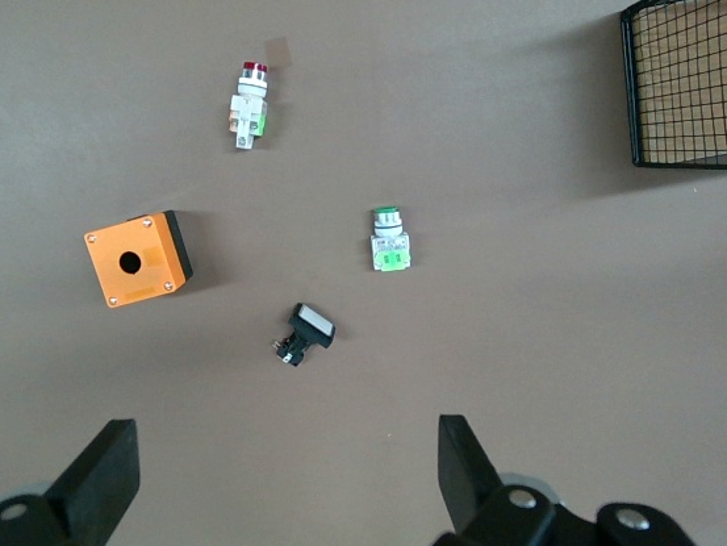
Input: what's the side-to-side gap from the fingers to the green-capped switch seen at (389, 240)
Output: right by 0.077 metres
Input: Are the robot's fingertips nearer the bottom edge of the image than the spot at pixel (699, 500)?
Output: no
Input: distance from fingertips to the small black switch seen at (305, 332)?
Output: around 0.360 metres
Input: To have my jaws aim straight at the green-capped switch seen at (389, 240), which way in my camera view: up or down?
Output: up
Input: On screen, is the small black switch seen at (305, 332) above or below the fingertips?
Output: above
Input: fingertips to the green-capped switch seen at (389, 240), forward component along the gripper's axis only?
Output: around 0.358 metres
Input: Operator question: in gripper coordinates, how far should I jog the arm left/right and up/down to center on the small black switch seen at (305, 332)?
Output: left by 0.009 metres / down by 0.068 metres
